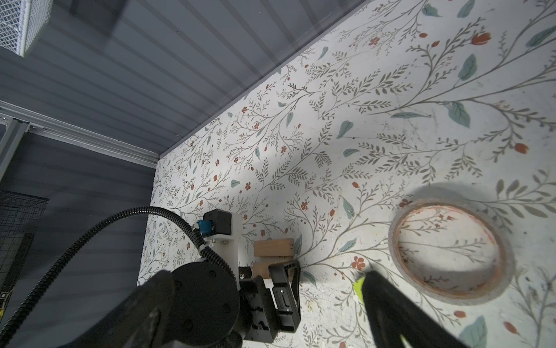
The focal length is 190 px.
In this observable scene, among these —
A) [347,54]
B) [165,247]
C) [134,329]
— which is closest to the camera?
[134,329]

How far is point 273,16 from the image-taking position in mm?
390

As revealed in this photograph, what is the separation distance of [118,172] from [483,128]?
3.143 feet

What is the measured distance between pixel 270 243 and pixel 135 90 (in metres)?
0.527

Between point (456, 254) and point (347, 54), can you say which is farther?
point (347, 54)

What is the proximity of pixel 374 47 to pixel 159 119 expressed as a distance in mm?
628

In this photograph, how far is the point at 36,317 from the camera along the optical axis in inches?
20.05

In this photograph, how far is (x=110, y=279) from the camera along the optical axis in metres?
0.640

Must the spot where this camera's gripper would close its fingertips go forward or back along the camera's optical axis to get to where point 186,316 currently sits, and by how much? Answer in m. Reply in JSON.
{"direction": "forward", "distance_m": 0.035}

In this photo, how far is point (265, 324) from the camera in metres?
0.215

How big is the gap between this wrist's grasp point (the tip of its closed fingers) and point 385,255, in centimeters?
20.5

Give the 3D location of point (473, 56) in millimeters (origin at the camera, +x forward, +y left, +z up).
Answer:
(230, -243, 126)

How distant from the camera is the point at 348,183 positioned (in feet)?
0.936

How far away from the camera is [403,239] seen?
8.91 inches

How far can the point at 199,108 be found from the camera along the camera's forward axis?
0.612 meters

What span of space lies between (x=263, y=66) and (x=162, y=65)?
0.797 ft

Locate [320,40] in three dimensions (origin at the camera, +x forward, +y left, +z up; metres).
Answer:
(0.395, -0.106, 0.246)

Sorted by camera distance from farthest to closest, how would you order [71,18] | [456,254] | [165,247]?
[165,247] > [71,18] > [456,254]

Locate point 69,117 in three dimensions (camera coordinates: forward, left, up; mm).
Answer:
(608, 622, 154)

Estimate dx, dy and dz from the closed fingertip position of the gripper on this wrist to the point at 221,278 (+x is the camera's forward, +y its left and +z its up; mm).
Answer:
(65, 37, -32)

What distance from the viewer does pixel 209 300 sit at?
0.143 metres

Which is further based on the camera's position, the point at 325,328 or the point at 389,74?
the point at 389,74

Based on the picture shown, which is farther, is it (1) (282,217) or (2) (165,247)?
(2) (165,247)

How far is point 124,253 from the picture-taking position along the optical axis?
0.688 m

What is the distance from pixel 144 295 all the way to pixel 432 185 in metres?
0.281

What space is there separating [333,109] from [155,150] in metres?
0.756

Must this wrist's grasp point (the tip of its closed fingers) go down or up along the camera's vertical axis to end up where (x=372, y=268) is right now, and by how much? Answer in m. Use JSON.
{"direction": "down", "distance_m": 0.063}
